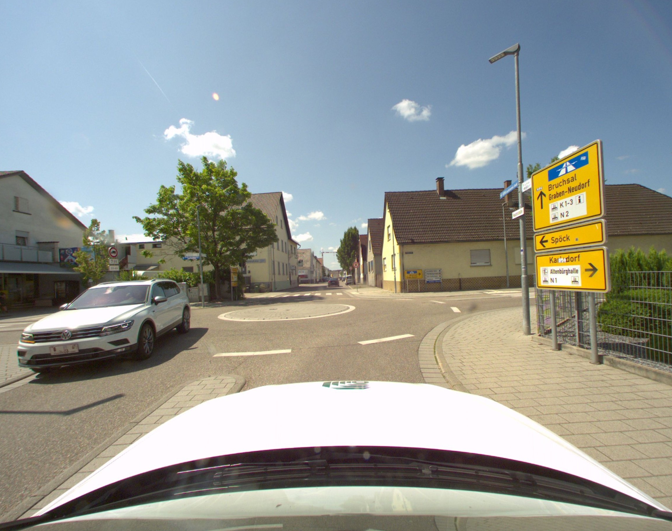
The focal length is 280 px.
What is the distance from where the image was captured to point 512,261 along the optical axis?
22.0 metres

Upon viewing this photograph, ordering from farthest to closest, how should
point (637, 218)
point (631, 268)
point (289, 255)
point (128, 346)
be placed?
1. point (289, 255)
2. point (637, 218)
3. point (631, 268)
4. point (128, 346)

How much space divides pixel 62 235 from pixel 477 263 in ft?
117

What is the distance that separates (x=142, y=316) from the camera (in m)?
5.91

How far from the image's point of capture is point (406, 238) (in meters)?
22.1

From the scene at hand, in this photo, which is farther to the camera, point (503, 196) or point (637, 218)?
point (637, 218)

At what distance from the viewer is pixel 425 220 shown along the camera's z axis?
23.6 m

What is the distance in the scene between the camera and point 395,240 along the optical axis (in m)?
23.5

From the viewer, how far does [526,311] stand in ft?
20.2

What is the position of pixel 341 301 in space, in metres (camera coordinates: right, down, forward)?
(0.34, 2.14, 16.96)

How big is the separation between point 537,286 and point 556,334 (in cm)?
133

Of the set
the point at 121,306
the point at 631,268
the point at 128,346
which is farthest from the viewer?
the point at 631,268

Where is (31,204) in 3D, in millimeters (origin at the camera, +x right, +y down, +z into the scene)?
(-24098, -4786, 23219)

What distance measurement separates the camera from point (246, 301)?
20911 mm

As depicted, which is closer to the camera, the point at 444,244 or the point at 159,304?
the point at 159,304

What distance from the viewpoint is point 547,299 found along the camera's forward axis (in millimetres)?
6107

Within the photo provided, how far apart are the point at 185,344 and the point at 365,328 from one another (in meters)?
4.62

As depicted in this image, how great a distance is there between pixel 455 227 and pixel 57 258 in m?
32.4

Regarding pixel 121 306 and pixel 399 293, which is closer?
pixel 121 306

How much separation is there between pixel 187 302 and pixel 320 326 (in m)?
4.21

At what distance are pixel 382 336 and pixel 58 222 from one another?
31.8 m

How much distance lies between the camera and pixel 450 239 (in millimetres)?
21848

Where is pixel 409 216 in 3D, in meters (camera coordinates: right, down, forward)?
(6.25, -4.05, 24.02)
